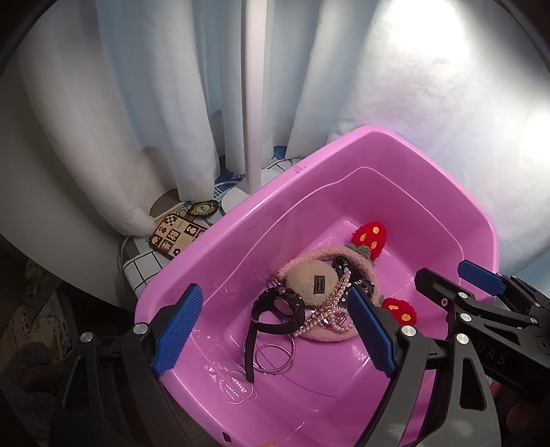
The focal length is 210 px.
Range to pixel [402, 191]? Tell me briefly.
From the lens, pixel [402, 191] is about 26.6 cm away.

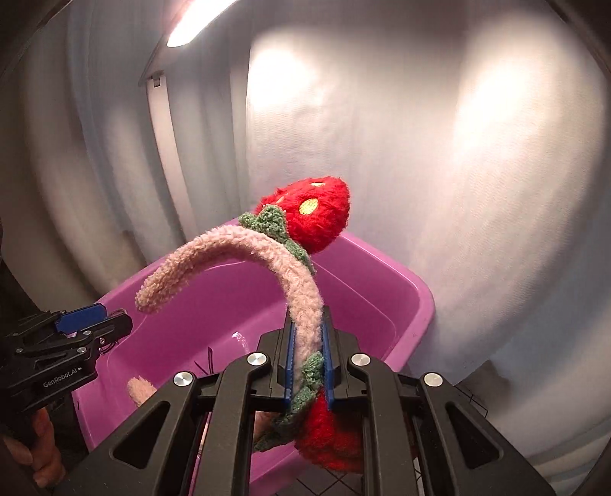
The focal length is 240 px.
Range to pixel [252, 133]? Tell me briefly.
From the lens, pixel [252, 133] is about 25.4 cm away.

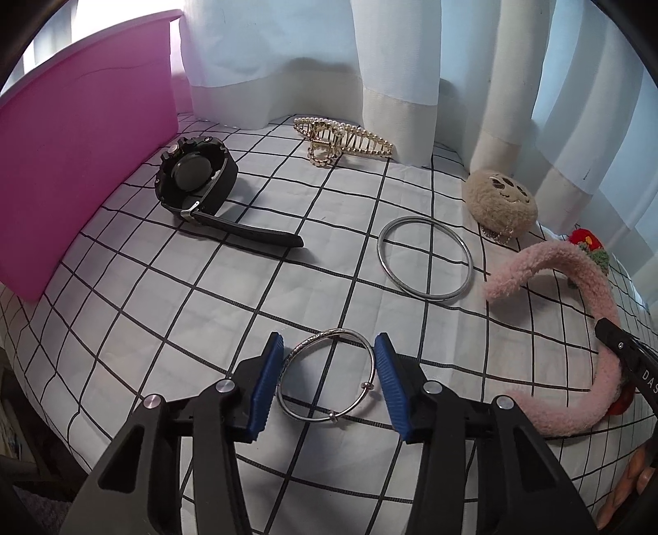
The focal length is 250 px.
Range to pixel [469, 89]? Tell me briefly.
From the lens, pixel [469, 89] is about 18.0 cm away.

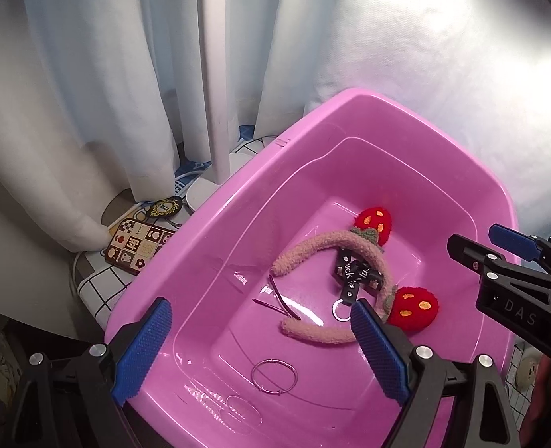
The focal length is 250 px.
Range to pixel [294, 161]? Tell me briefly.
From the lens, pixel [294, 161] is about 19.6 cm away.

